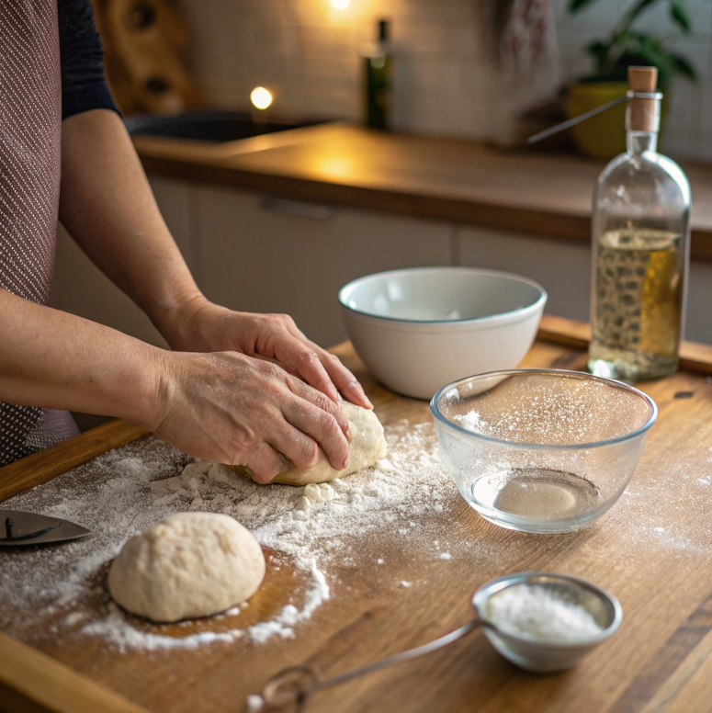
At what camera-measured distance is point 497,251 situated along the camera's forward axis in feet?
5.93

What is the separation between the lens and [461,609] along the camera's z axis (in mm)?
646

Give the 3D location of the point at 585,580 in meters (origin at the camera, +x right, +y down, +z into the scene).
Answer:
(0.18, 0.18, 0.67)

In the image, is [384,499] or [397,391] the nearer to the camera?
[384,499]

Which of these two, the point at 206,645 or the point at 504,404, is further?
the point at 504,404

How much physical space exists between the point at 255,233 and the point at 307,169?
0.22 metres

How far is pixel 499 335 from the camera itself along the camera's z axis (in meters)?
1.02

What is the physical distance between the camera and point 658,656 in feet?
1.95

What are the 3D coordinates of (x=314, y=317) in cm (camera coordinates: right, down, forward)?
(-11, -10, 215)

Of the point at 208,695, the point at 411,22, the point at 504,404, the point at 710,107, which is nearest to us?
the point at 208,695

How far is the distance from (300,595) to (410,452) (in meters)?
0.28

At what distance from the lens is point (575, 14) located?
2.25m

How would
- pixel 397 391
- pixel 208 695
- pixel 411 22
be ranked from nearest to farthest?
pixel 208 695 → pixel 397 391 → pixel 411 22

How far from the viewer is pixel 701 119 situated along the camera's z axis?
214cm

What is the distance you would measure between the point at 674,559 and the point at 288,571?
33 cm

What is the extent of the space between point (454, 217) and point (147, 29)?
1.55 metres

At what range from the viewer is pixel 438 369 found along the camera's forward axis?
1.02 meters

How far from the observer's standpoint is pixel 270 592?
0.68 meters

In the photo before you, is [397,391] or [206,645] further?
[397,391]

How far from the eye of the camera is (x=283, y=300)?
2195 mm

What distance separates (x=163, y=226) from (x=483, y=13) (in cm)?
148

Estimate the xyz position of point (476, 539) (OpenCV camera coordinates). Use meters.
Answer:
(0.11, 0.16, 0.75)

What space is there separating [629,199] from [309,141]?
153 cm
